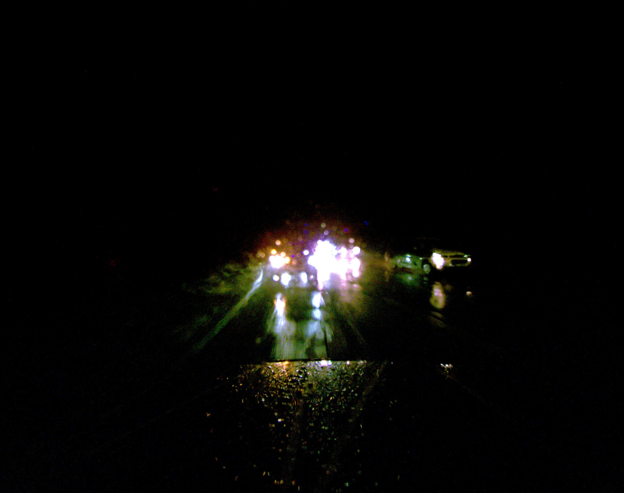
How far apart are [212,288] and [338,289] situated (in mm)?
4304

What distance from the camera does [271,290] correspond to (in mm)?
7885

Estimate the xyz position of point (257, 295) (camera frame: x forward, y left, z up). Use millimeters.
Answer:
(7163, 1809, -1531)

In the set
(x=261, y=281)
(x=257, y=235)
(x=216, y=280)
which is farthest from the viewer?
(x=257, y=235)

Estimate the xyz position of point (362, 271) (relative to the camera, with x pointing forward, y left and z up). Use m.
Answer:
(8.51, -1.91, -0.87)

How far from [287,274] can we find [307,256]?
59.0 inches

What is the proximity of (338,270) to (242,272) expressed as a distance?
486cm

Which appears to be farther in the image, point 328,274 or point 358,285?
point 328,274

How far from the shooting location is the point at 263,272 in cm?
1157

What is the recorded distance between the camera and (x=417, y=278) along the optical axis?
1004 centimetres

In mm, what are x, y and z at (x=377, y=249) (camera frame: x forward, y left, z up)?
(60797, -17950, -112)

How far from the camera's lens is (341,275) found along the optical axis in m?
9.09

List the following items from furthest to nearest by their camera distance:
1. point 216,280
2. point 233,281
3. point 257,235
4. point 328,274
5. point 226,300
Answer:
point 257,235 → point 328,274 → point 216,280 → point 233,281 → point 226,300

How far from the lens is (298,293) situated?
785 cm

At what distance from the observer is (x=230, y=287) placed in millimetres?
7486

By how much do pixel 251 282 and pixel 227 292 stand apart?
5.74ft

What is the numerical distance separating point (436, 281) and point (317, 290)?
573 cm

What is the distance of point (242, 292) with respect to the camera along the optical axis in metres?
6.57

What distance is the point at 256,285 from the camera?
27.7 ft

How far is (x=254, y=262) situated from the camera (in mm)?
17325

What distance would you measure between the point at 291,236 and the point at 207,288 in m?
3.41

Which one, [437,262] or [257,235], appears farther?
[257,235]

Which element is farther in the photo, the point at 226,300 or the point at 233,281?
the point at 233,281
